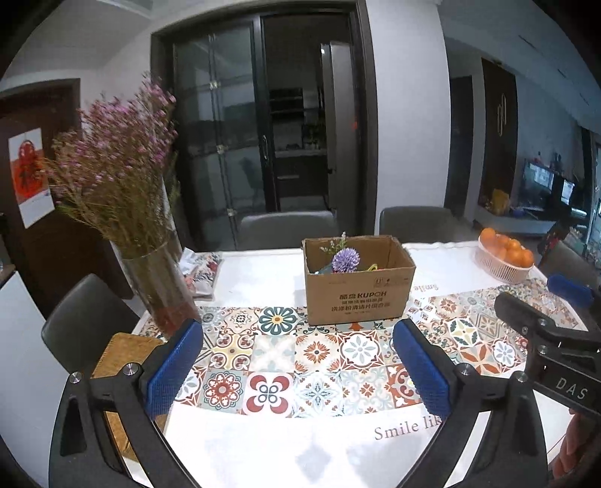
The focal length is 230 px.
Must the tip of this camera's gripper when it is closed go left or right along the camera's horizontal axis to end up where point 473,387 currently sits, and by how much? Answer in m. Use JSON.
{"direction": "right", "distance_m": 0.062}

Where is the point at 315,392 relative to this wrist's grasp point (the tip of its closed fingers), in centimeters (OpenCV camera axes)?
(3.3, 22.0, 24.4)

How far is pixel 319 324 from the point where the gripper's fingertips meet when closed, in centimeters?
40.7

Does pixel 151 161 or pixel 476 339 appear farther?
pixel 476 339

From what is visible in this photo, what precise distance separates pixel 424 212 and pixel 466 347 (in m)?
0.610

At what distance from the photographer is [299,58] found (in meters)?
2.523

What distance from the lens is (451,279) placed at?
61.1 cm

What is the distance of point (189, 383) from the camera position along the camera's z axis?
389 millimetres

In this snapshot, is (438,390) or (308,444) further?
(308,444)

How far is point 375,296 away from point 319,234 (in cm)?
41.0

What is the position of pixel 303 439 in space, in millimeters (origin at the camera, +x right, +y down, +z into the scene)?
(9, 306, 294)

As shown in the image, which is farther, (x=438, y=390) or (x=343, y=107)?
(x=343, y=107)

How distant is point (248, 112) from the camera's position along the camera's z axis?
53.05 inches

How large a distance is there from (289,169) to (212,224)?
1.893 meters

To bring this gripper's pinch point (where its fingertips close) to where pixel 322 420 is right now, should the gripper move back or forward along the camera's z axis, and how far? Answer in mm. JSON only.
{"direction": "forward", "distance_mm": 192}

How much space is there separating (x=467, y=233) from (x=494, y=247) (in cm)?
226.3

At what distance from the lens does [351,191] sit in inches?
69.41

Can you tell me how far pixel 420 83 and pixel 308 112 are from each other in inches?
91.27

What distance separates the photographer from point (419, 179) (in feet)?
4.751

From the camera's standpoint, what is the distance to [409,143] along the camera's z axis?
4.327ft

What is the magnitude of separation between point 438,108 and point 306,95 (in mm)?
2362

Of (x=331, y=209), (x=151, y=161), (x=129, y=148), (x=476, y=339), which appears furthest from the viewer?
(x=331, y=209)

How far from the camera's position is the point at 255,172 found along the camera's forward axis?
62.67 inches

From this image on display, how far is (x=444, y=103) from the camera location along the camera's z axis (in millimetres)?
1120

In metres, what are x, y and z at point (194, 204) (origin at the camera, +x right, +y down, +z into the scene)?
(-0.844, -0.413, 1.724)

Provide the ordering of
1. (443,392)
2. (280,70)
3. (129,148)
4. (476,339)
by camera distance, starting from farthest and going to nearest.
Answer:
(280,70), (476,339), (129,148), (443,392)

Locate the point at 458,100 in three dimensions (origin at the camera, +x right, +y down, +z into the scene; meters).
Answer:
(2.235, -2.158, 2.074)
